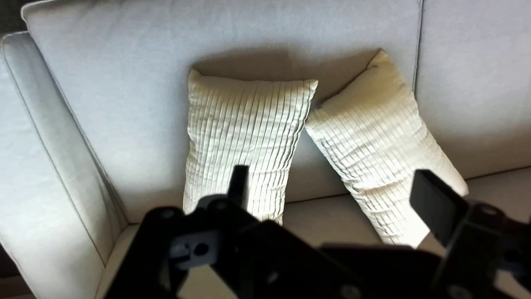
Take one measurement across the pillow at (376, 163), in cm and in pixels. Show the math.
Physical size ≈ 22.3 cm
Edge pixels: (345, 185), (427, 129)
Apparent size = √((427 - 345)² + (185 - 129)²) = 99 px
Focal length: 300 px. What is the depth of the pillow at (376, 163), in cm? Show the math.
Distance = focal length × physical size / apparent size = 300 × 22.3 / 99 = 67.6 cm
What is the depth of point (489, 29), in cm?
72.4
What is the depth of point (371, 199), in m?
0.70
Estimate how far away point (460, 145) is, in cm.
85.9
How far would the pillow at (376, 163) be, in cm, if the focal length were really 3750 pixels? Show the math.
Distance = focal length × physical size / apparent size = 3750 × 22.3 / 99 = 844.7 cm
